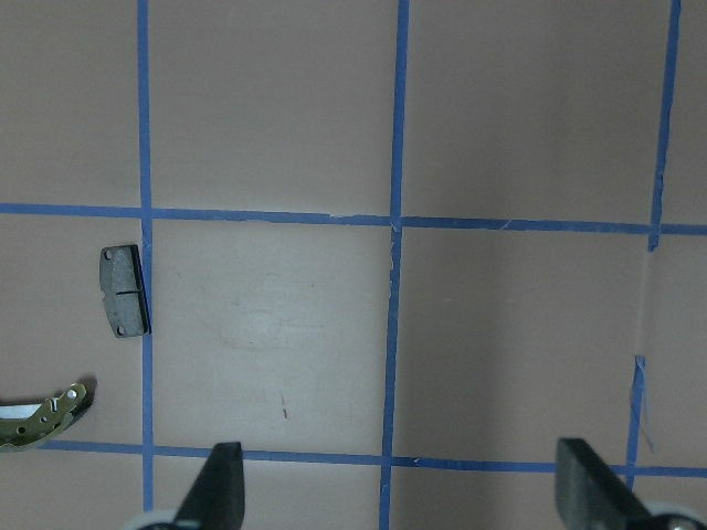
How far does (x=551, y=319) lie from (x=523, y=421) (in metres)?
0.10

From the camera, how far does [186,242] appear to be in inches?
19.35

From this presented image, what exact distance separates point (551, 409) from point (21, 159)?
0.57 meters

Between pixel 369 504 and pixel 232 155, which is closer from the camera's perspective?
pixel 232 155

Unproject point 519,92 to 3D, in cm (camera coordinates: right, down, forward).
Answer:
(14.8, -15.8, 46.8)

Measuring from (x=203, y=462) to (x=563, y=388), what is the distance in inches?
14.39

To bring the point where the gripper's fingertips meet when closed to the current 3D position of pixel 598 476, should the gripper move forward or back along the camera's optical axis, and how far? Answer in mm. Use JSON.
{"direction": "back", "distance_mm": 39}

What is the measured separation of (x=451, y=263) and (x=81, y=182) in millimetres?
362

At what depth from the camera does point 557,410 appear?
1.643 feet

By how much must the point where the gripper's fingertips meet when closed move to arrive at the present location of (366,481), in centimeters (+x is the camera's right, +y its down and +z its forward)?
(-0.4, 16.0, 35.2)

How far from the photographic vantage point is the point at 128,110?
479 mm

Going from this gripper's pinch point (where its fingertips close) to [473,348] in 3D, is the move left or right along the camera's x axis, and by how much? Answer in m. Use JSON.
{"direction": "right", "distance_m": 0.100}

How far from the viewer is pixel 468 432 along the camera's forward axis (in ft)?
1.66

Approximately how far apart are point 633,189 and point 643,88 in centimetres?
9.1

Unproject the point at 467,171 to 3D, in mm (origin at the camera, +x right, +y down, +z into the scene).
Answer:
(102, -86, 478)

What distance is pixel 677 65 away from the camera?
0.46 m

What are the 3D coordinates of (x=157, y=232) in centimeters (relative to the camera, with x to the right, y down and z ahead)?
(-19.3, -3.0, 49.1)

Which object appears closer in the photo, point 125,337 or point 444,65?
point 444,65

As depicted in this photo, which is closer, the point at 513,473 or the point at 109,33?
the point at 109,33

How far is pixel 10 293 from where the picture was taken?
1.645 feet

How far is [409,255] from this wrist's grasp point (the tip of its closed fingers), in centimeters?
33.6

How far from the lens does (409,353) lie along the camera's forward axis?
1.635 feet

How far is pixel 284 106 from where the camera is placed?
1.559 feet

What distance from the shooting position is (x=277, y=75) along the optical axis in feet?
1.55

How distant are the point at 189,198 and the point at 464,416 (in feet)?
1.12
